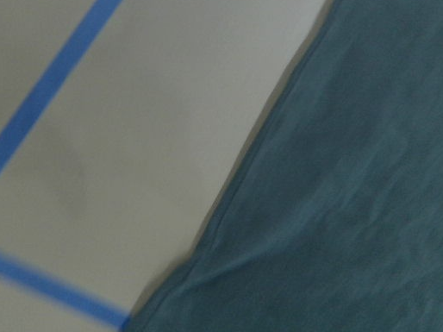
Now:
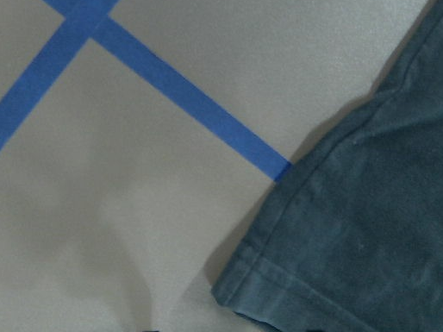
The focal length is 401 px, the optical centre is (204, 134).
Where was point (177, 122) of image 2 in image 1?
[29, 305]
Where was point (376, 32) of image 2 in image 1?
[188, 206]
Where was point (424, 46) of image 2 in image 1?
[227, 211]
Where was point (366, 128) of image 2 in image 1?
[187, 282]
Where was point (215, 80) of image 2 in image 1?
[57, 267]
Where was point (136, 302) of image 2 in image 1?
out of view
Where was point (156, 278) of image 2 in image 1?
out of view
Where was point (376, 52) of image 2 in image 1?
[190, 220]
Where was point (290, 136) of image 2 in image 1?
[126, 298]
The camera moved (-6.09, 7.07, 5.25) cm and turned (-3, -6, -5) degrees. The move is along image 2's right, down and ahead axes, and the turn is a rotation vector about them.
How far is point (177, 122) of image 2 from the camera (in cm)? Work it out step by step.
In image 1: (29, 305)
Lens distortion: small
Corrected for the turn = (29, 305) rotated by (3, 6, 5) degrees = (67, 261)
Parallax in y = 261 - 122 = 139 px
Pixels from centre = 261 - 134 = 127 px
Depth = (focal length * move down - pixels from centre * move ahead) / parallax = (401 * 7.07 - 127 * 5.25) / 139 = (2835.07 - 666.75) / 139 = 2168.32 / 139 = 15.6 cm
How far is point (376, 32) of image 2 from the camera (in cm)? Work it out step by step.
In image 1: (188, 206)
Lens distortion: small
Corrected for the turn = (188, 206) rotated by (3, 6, 5) degrees = (225, 185)
Parallax in y = 185 - 32 = 153 px
Pixels from centre = 185 - 134 = 51 px
Depth = (focal length * move down - pixels from centre * move ahead) / parallax = (401 * 7.07 - 51 * 5.25) / 153 = (2835.07 - 267.75) / 153 = 2567.32 / 153 = 16.8 cm
